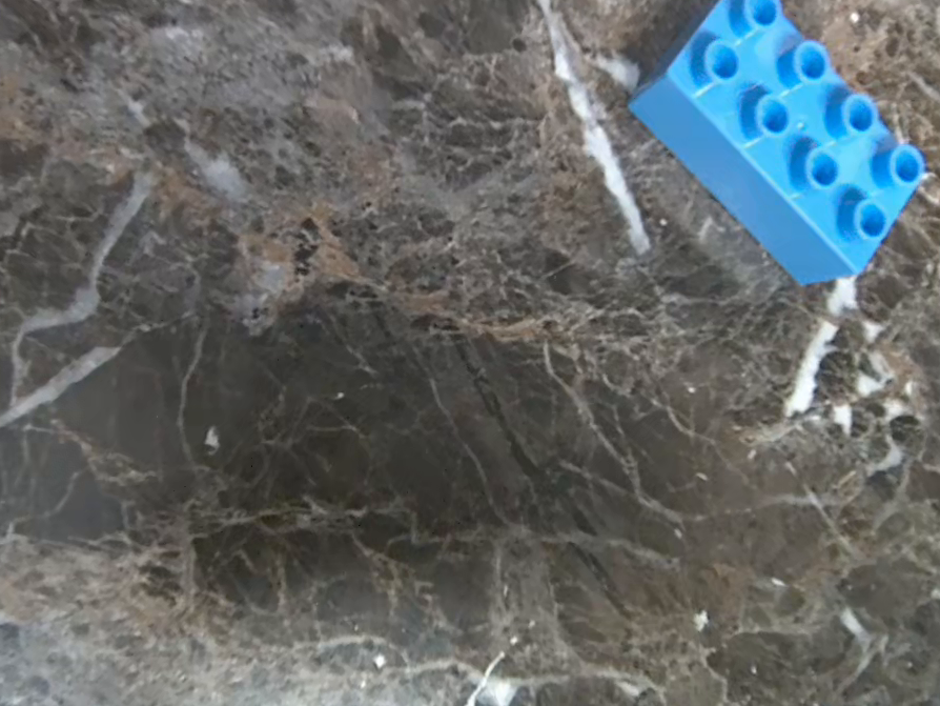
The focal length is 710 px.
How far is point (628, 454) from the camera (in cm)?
16.8
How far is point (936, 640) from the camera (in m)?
0.184
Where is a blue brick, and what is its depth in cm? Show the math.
Pixel: (746, 104)
Edge pixels: (687, 35), (882, 237)
Size in pixels = √((882 − 687)² + (237 − 35)²) = 281 px
Real size ≈ 6.3 cm
Distance from the camera = focal length × real size ÷ size in pixels = 710 × 6.3 ÷ 281 = 15.9 cm
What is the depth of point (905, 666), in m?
0.182
